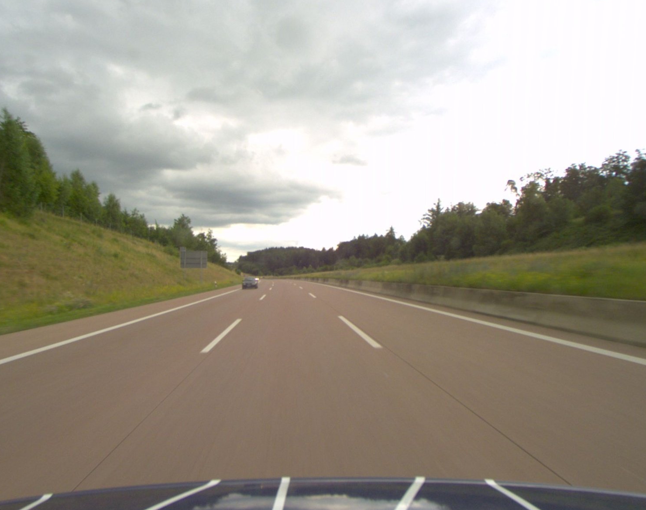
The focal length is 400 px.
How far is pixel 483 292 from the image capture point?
14.0 m

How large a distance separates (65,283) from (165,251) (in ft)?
174

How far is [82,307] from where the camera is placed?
1938 centimetres

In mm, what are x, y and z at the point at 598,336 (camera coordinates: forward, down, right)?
(8757, 1726, 5630)

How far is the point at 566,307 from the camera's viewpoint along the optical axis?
9.96 metres

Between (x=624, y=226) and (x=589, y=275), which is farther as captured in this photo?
(x=624, y=226)

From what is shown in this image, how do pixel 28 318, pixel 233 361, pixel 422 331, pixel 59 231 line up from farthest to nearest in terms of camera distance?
pixel 59 231
pixel 28 318
pixel 422 331
pixel 233 361

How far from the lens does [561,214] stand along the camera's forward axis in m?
78.5

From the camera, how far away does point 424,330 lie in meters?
11.0

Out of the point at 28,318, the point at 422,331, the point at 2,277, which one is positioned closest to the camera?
the point at 422,331

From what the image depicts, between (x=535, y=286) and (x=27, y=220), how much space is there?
1605 inches

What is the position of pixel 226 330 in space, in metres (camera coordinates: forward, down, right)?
(11.75, 2.32, -3.03)

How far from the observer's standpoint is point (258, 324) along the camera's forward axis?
12.8m

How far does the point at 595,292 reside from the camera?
967cm

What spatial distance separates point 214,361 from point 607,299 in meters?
8.40

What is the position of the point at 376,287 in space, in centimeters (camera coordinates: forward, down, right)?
(2992, 254, 372)

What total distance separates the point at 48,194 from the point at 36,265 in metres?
19.6

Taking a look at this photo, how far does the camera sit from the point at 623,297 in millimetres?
9020

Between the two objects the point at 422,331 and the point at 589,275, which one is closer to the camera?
the point at 422,331

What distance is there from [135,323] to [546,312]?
13126 millimetres

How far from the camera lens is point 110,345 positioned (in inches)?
368

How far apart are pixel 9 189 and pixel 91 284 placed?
15.5m
